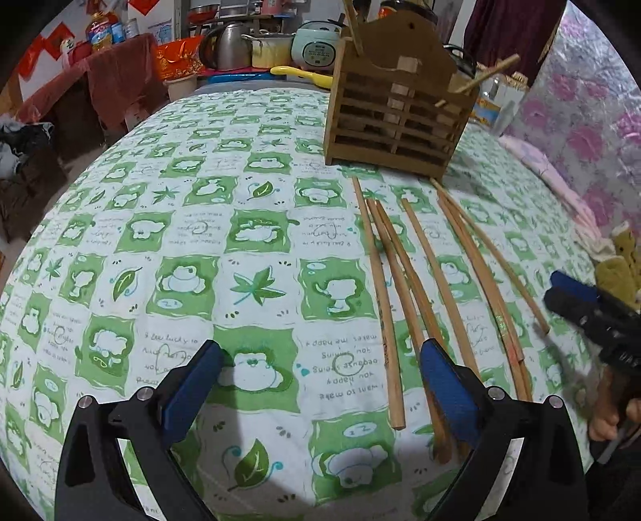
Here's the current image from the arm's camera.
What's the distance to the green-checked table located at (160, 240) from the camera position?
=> About 15 centimetres.
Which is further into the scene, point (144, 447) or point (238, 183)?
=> Point (238, 183).
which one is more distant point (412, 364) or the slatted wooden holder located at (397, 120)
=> The slatted wooden holder located at (397, 120).
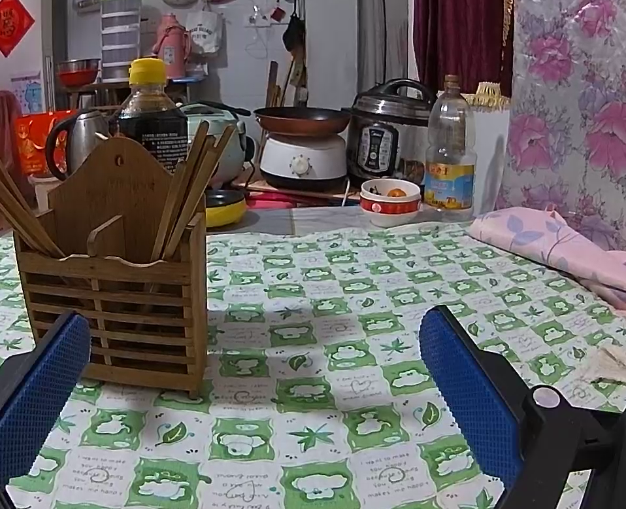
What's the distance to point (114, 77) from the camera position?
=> About 189 centimetres.
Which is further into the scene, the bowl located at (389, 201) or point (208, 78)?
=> Point (208, 78).
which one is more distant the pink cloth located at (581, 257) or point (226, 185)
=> Point (226, 185).
